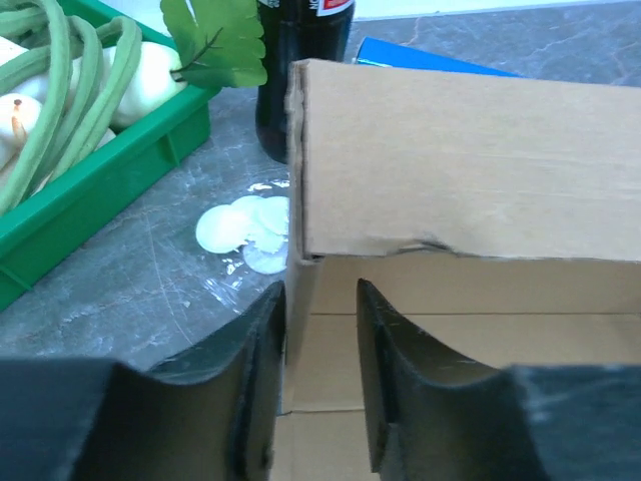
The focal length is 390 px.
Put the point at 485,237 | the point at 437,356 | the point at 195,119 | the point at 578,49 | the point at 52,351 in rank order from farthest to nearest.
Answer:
the point at 578,49
the point at 195,119
the point at 52,351
the point at 485,237
the point at 437,356

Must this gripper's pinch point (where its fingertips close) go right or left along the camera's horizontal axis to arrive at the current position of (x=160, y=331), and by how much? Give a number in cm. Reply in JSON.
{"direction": "left", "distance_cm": 10.0}

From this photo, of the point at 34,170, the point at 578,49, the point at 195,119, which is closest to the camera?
the point at 34,170

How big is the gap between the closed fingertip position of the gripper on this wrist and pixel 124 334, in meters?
0.154

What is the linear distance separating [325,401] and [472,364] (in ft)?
0.557

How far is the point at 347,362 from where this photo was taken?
0.240 meters

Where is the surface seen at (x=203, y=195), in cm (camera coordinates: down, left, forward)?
(-3.4, 9.3, 29.5)

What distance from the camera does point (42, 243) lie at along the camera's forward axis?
227 mm

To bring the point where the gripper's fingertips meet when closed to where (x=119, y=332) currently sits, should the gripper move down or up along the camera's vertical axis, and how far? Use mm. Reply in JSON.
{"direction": "down", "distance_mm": 36}

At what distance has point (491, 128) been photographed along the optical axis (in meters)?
0.124

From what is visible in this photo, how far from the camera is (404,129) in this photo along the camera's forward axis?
119 millimetres

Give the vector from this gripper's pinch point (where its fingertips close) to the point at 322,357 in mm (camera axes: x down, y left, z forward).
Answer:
(51, 1, 90)

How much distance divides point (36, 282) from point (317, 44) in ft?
0.744

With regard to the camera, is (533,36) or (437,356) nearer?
(437,356)

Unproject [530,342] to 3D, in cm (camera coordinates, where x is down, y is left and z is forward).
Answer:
(6.6, -13.3, 25.5)

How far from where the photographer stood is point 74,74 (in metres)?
0.232

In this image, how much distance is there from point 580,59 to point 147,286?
1.685 ft

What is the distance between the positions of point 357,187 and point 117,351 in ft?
0.659

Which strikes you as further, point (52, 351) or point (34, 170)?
point (52, 351)

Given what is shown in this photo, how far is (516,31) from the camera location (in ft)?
1.529

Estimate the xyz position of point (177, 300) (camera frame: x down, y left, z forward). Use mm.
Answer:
(38, 96, 252)

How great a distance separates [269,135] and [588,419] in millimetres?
293

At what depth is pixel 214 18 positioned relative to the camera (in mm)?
217

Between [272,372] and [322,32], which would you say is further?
[322,32]

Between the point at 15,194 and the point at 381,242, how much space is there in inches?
8.23

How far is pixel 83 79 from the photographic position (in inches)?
8.98

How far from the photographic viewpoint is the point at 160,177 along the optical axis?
0.296m
